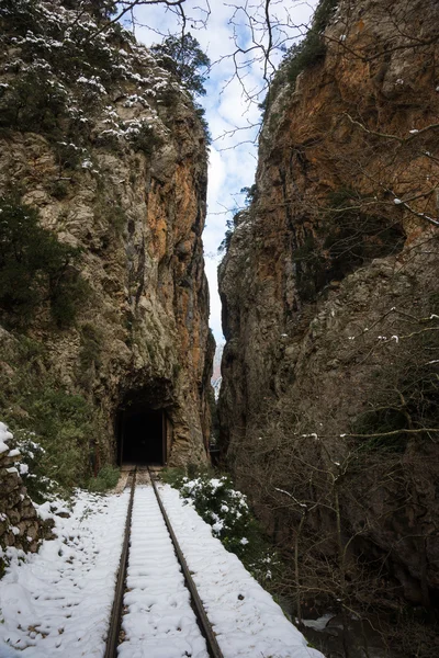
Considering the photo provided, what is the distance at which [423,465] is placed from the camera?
8.23 metres

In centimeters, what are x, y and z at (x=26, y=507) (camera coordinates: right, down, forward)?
(-299, 277, 590)

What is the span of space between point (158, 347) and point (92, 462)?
832 cm

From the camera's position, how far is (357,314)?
15391 millimetres

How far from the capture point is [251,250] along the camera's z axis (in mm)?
29297

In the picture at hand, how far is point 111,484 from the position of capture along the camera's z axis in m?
13.1

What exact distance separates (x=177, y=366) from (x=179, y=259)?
32.2 feet

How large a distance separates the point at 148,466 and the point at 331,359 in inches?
500

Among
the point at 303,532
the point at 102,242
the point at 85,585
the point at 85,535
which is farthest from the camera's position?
the point at 102,242

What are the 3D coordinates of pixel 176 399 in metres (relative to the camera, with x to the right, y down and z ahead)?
(-2.52, 4.12, 22.12)

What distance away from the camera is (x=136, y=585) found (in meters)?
5.00

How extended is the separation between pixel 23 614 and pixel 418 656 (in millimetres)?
7198

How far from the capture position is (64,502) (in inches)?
321

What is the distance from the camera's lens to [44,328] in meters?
14.8

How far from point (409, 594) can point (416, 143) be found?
32.7ft

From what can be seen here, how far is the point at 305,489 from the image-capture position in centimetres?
1125

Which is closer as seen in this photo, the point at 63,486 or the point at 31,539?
the point at 31,539

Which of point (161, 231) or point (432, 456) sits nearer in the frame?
point (432, 456)

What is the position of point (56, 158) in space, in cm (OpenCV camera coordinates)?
(-813, -852, 1898)

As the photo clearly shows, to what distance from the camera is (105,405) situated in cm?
1681

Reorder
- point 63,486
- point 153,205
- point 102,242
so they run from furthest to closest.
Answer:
point 153,205 > point 102,242 > point 63,486

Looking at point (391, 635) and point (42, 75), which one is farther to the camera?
point (42, 75)

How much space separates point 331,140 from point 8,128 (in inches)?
742
